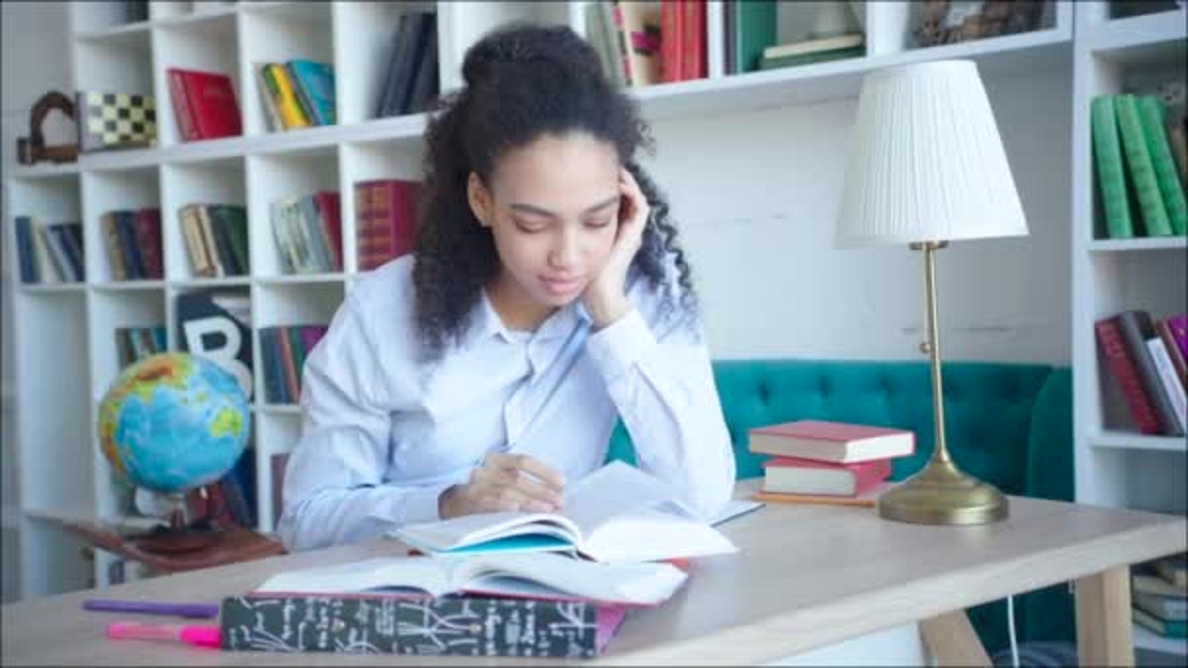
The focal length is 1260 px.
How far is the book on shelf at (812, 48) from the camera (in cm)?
275.8
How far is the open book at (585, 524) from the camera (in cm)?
127.1
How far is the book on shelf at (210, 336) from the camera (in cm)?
391.2
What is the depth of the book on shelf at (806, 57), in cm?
276.6
